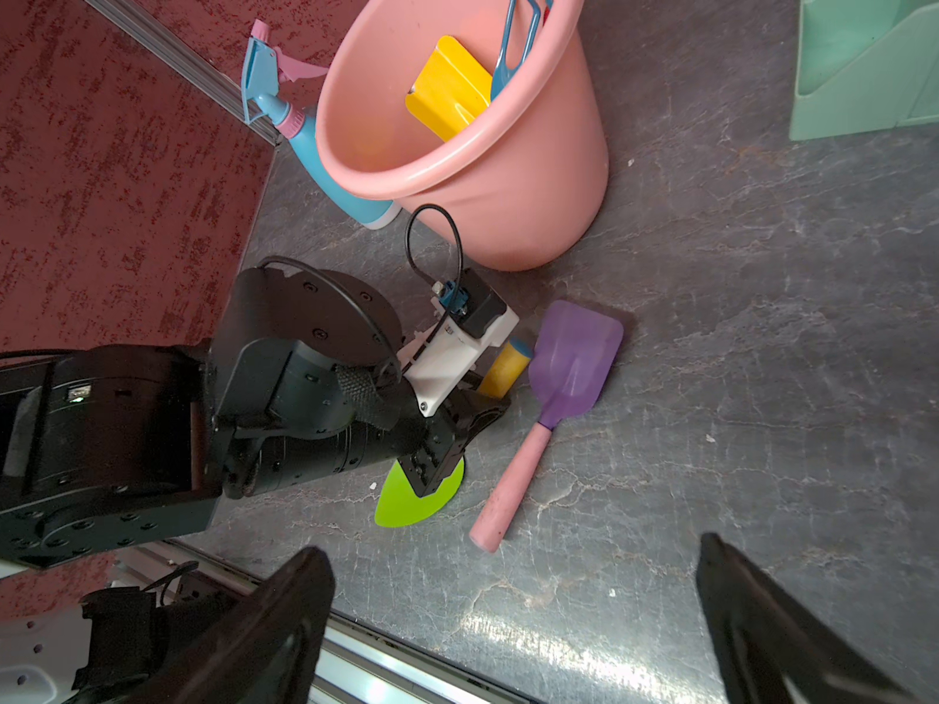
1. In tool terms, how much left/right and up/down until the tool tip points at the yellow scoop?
60 mm to the left / 117 mm up
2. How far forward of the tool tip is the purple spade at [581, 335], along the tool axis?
240 mm
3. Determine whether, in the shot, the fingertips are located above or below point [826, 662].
Above
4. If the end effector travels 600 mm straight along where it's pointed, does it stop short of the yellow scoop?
No
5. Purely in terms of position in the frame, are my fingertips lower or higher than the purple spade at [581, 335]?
Lower
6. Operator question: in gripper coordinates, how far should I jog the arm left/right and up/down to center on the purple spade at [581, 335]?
59 mm to the right / 55 mm down
